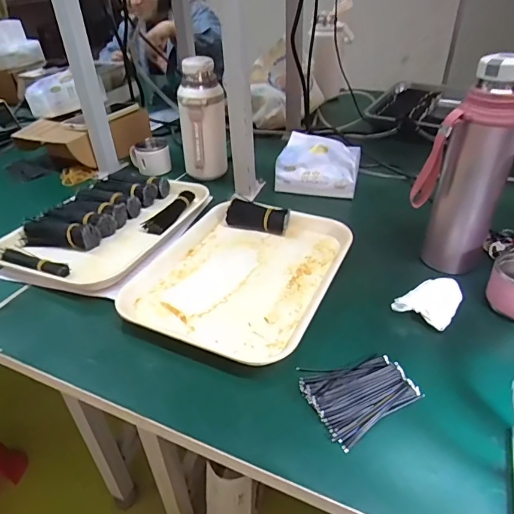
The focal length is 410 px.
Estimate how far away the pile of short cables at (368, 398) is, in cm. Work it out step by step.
Edges: (320, 420), (397, 362)
Physical size: about 9.5 cm
Size in the image = sqrt((397 - 320)^2 + (420 - 362)^2) = 96 px
Distance from the camera = focal length * physical size / size in the image = 410 * 9.5 / 96 = 40.6 cm
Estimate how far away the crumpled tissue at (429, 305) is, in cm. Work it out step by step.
Edges: (394, 299), (449, 324)
Physical size: about 7.3 cm
Size in the image = sqrt((449 - 394)^2 + (324 - 299)^2) = 60 px
Distance from the camera = focal length * physical size / size in the image = 410 * 7.3 / 60 = 49.9 cm
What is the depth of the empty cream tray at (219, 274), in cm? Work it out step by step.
Edges: (128, 281), (299, 344)
Physical size: about 24.6 cm
Size in the image = sqrt((299 - 128)^2 + (344 - 281)^2) = 182 px
Distance from the camera = focal length * physical size / size in the image = 410 * 24.6 / 182 = 55.4 cm
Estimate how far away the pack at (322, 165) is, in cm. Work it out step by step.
Edges: (276, 160), (357, 173)
Physical size: about 14.9 cm
Size in the image = sqrt((357 - 276)^2 + (173 - 160)^2) = 82 px
Distance from the camera = focal length * physical size / size in the image = 410 * 14.9 / 82 = 74.5 cm
